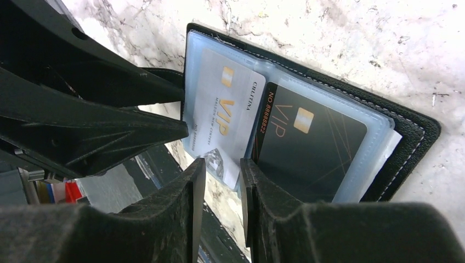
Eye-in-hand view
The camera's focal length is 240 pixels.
For the fingers to line up with the card holder seen at (419,128), the hand should shift 7.7 centimeters right.
From the fingertips, the distance to the black VIP credit card seen at (308,138) comes to 5.7 centimeters.
